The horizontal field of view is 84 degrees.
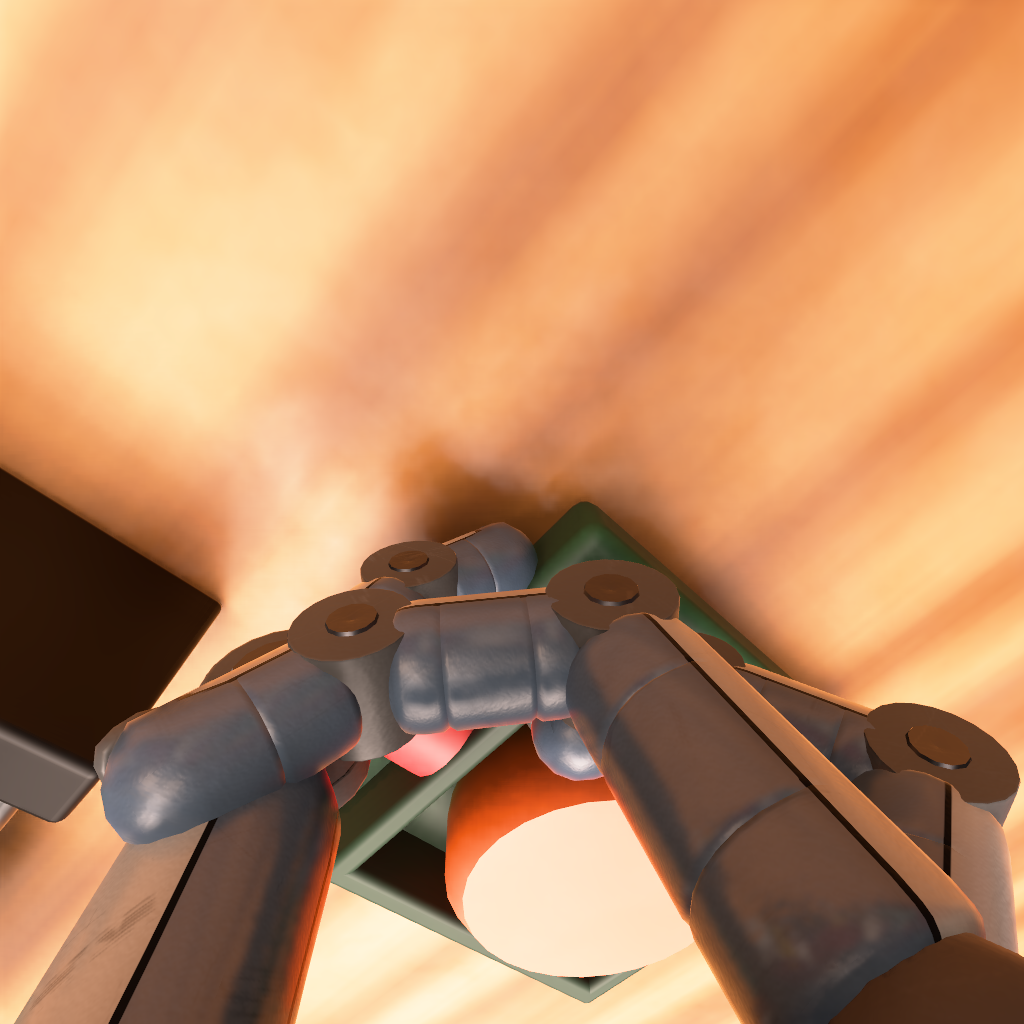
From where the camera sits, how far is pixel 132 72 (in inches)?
3.71

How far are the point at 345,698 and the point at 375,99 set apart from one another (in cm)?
9.8

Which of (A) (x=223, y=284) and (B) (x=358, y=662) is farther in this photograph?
(A) (x=223, y=284)

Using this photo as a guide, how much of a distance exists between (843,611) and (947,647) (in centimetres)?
3.5

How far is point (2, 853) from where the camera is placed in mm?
165

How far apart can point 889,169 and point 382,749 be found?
5.24 inches

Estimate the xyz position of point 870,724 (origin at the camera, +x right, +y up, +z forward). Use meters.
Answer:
(0.052, -0.031, 0.082)

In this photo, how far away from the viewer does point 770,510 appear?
135 mm

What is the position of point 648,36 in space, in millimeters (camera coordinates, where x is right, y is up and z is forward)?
(23, 80, 96)

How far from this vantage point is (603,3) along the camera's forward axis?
0.09 m

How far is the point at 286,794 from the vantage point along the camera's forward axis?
63 millimetres

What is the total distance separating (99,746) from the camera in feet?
0.20

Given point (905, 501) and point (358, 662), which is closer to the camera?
point (358, 662)

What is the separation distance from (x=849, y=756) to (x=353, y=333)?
110 mm

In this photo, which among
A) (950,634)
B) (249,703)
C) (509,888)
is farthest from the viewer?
(950,634)

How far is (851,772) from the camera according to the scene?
7.9 centimetres

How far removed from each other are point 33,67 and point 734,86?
117 millimetres

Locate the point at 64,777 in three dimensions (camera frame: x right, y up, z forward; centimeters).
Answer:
(-7.1, -4.2, 9.0)

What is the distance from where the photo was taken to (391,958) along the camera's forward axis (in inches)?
7.76

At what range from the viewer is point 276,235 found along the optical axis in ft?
0.34

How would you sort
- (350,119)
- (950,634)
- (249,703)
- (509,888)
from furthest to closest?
(950,634) → (509,888) → (350,119) → (249,703)
